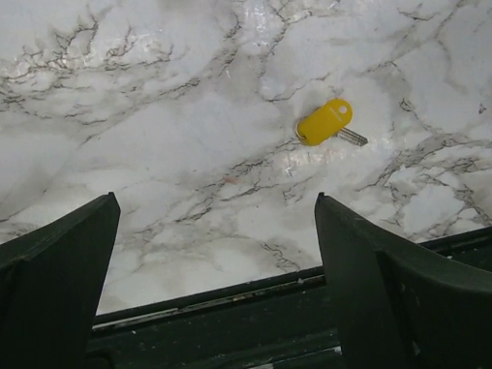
The direction the yellow tag must move sideways to be horizontally centred in the image is left.
Measured along the camera's axes, the move that sends the yellow tag @ [331, 116] to where the thin silver key @ [344, 134] is comes to 0.017m to the right, 0.011m down and 0.025m forward.
